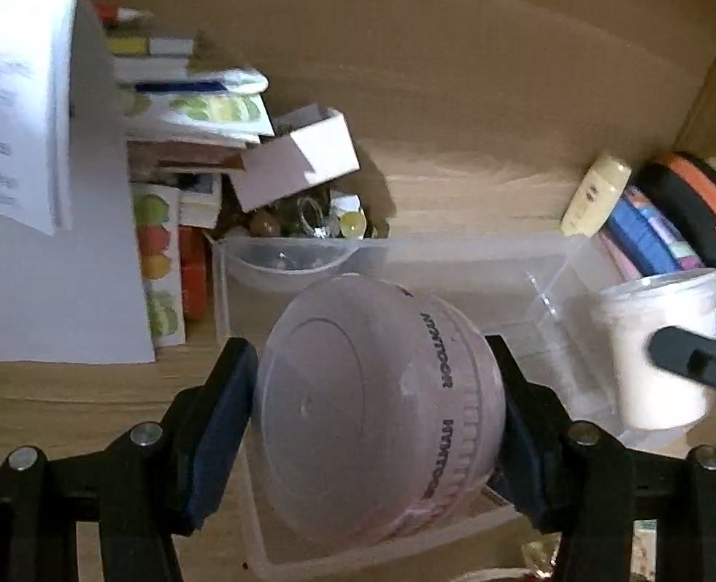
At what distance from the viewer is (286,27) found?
0.790 ft

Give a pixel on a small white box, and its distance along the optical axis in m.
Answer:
(298, 158), 0.237 m

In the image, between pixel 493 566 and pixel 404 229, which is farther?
pixel 404 229

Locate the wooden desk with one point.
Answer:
(76, 396)

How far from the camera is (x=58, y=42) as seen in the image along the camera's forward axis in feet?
0.24

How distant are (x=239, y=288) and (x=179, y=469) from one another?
193mm

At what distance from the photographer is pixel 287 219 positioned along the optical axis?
10.12 inches

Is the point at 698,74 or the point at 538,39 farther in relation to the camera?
the point at 698,74

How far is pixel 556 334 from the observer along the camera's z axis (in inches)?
12.78

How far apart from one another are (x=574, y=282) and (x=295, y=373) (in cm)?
27.7

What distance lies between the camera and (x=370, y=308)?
0.276ft

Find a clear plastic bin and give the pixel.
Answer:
[404, 264]

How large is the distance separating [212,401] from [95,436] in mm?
169

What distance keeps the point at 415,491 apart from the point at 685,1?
486 millimetres

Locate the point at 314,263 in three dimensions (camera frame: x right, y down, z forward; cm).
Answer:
(-2.4, -1.5, 24.8)

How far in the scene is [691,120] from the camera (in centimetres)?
39.4

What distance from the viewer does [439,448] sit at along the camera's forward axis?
0.07m

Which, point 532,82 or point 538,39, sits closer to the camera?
point 538,39

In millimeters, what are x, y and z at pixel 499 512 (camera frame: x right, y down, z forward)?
(54, 89, 155)

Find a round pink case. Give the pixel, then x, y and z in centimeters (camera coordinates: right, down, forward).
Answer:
(375,418), at (0.3, 2.2, 7.7)

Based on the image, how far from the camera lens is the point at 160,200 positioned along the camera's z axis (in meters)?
0.19
